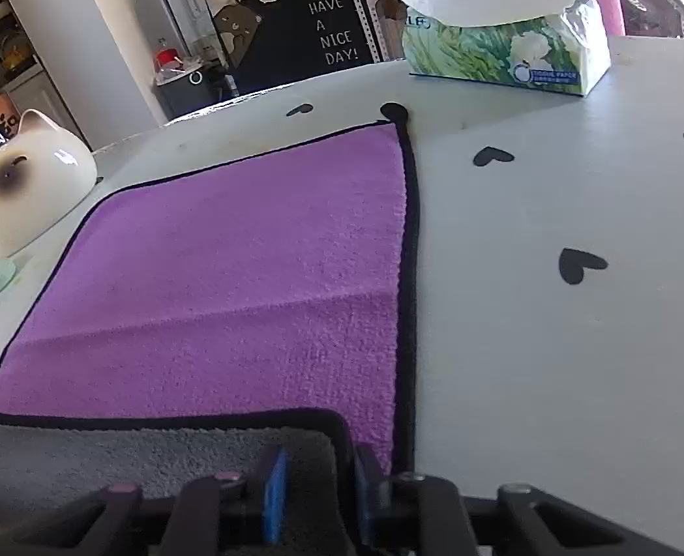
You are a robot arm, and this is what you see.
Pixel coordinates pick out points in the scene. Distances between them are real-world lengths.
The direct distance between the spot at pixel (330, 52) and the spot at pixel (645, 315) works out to 190.2 cm.
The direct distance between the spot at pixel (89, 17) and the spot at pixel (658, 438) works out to 226.5 cm.
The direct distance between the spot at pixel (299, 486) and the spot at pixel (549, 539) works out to 8.7 cm.
